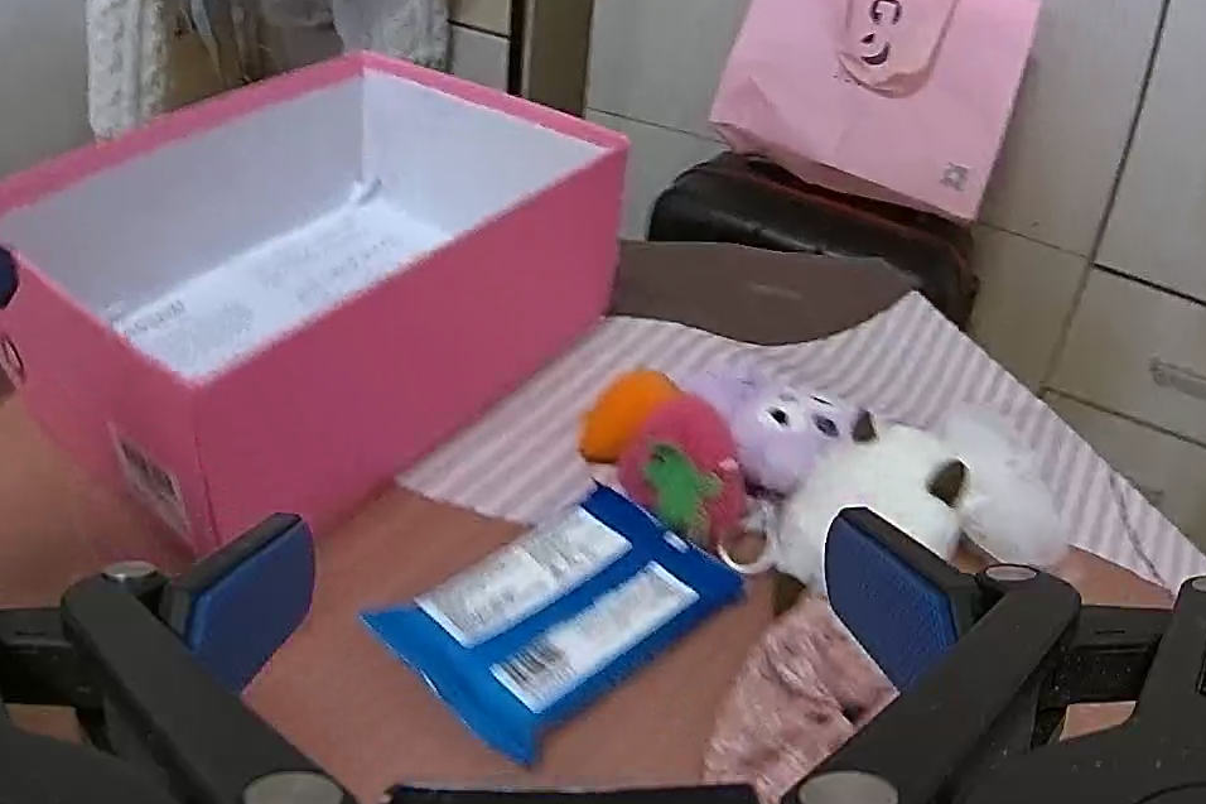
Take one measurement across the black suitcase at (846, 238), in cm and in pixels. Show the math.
Real span ≈ 36.1 cm
Edge pixels: (667, 188), (977, 275)
Span in pixels = √((977 - 667)² + (275 - 188)²) = 322 px
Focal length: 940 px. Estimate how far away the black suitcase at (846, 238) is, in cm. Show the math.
Depth = focal length · real span / span in pixels = 940 · 36.1 / 322 = 105.4 cm
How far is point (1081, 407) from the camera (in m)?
1.103
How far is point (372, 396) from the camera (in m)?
0.381
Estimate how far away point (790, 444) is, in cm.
40.4
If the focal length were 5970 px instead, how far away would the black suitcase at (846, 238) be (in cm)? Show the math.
Depth = focal length · real span / span in pixels = 5970 · 36.1 / 322 = 669.3 cm
